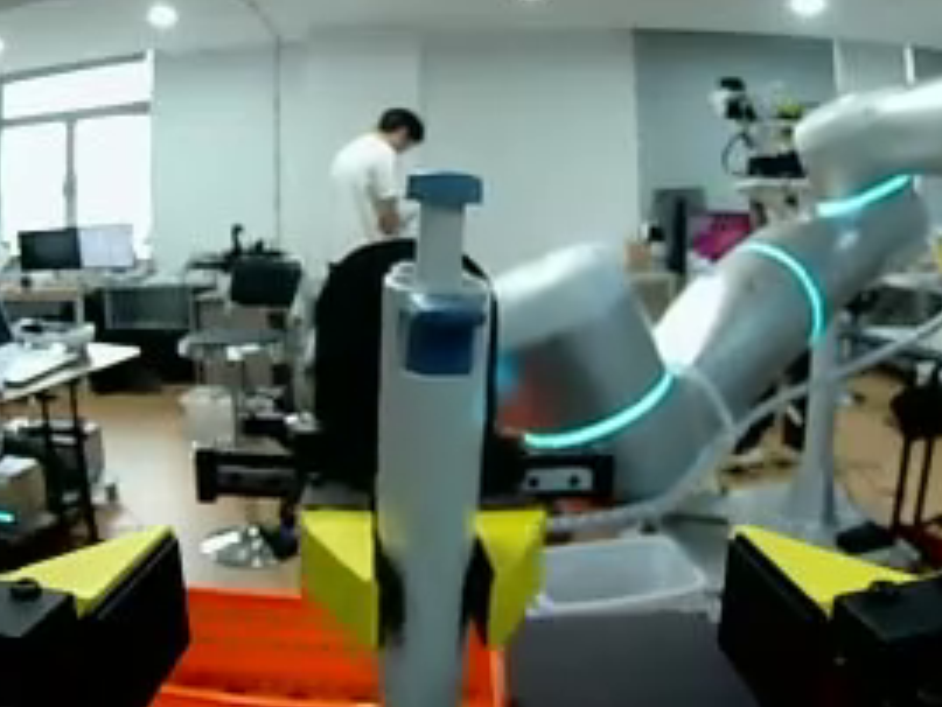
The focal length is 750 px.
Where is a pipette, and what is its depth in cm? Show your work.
Pixel: (432, 446)
Edge pixels: (378, 495), (479, 499)
Apparent size = √((479 - 378)² + (499 - 495)²) = 101 px
Physical size ≈ 2.3 cm
Depth = focal length × physical size / apparent size = 750 × 2.3 / 101 = 17.1 cm
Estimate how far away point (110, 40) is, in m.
4.885
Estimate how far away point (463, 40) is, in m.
5.268
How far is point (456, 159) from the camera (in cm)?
530.4
